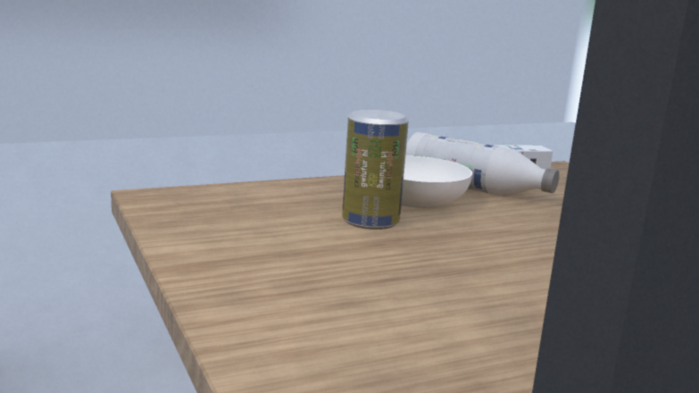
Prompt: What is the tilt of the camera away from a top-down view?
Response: Roughly 73 degrees.

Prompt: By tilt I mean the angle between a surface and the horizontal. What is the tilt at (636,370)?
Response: Roughly 90 degrees.

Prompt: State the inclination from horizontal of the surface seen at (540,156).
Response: Roughly 90 degrees.

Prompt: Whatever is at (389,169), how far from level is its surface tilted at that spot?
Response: Roughly 90 degrees.

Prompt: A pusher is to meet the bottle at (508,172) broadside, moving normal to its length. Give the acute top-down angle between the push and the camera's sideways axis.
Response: Roughly 58 degrees.

